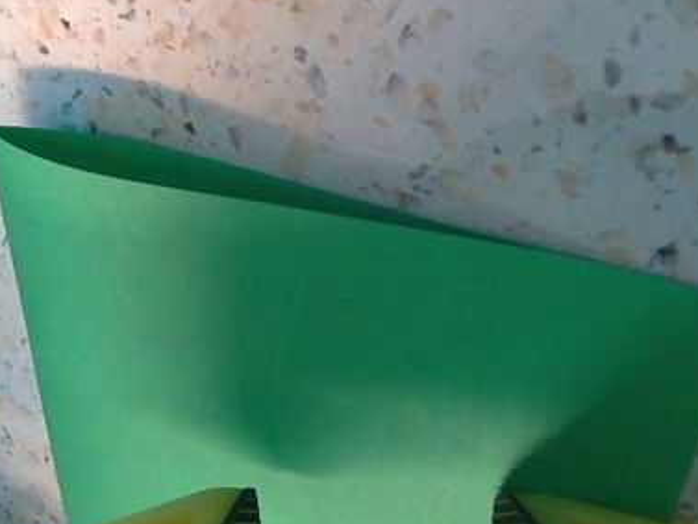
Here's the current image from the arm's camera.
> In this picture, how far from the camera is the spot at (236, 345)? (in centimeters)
~9.7cm
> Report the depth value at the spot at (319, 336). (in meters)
~0.091m
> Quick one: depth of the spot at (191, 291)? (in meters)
~0.097m
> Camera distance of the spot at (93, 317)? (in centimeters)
~10.8cm
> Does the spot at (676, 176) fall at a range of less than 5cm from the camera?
No
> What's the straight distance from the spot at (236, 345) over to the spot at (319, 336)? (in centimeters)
~1.3cm
